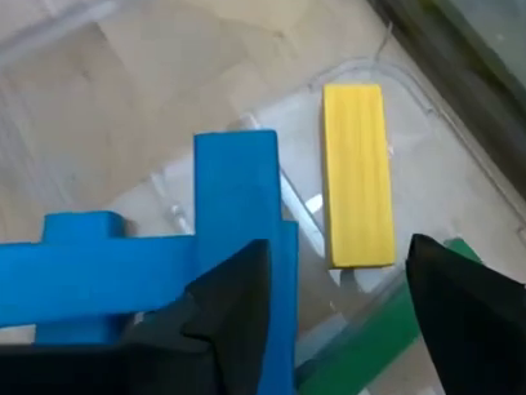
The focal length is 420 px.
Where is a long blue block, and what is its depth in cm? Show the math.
Position in the image: (31, 283)
Edge pixels: (74, 245), (78, 318)
Size in pixels = sqrt((78 - 74)^2 + (318 - 245)^2) = 73 px
Real size ≈ 2.3 cm
Depth = focal length * real size / size in pixels = 420 * 2.3 / 73 = 13.2 cm
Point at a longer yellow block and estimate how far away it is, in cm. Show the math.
Position in the image: (357, 174)
Edge pixels: (354, 86), (361, 266)
Size in pixels = sqrt((361 - 354)^2 + (266 - 86)^2) = 180 px
Real size ≈ 7.2 cm
Depth = focal length * real size / size in pixels = 420 * 7.2 / 180 = 16.8 cm
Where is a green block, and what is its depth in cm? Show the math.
Position in the image: (343, 373)
Edge pixels: (348, 334), (382, 371)
Size in pixels = sqrt((382 - 348)^2 + (371 - 334)^2) = 50 px
Real size ≈ 1.6 cm
Depth = focal length * real size / size in pixels = 420 * 1.6 / 50 = 13.4 cm
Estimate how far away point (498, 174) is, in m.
0.18
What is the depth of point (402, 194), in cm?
18.2
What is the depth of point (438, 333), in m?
0.09
